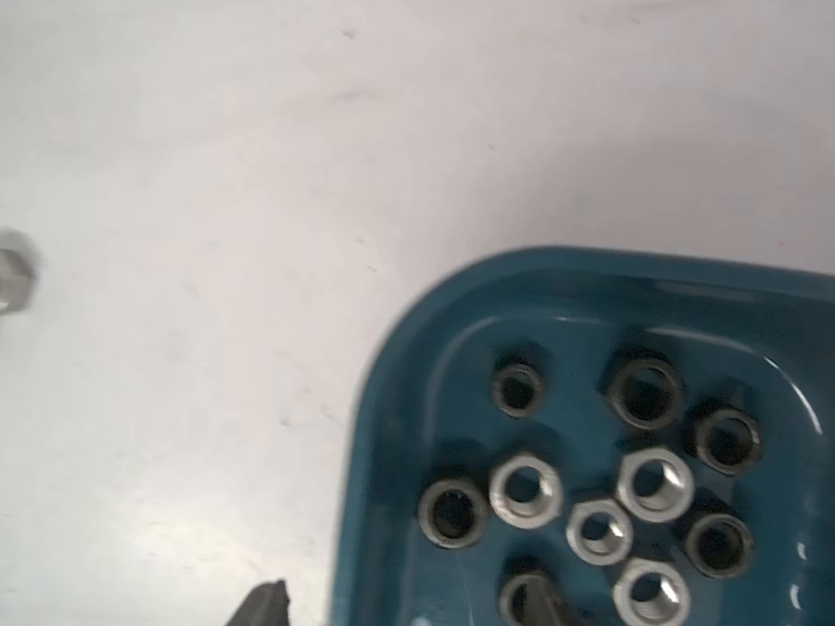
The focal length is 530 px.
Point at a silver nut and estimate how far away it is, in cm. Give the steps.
Location: (658, 501)
Opposite edges: (616, 484), (694, 484)
Size in pixels = 694 - 616 = 78 px
True size ≈ 2.4 cm
Depth = focal length × true size / size in pixels = 530 × 2.4 / 78 = 16.3 cm
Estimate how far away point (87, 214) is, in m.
0.204
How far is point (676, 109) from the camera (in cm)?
18.2
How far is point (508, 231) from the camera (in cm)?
18.8
